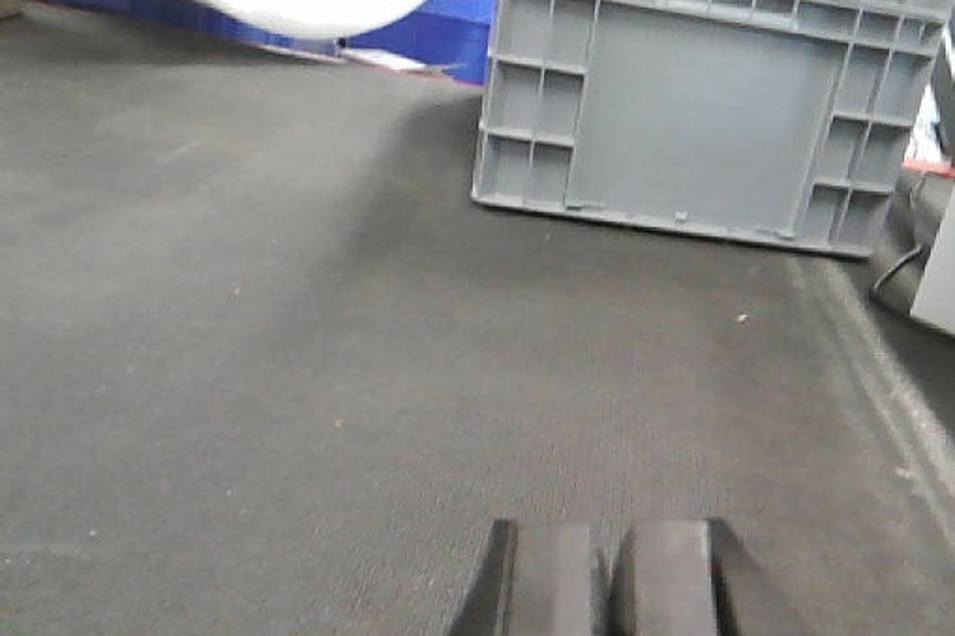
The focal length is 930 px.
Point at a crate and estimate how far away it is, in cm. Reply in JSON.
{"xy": [723, 70], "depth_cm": 86.7}
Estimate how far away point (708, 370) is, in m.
0.643
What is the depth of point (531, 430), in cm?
52.7
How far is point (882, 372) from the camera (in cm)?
69.4
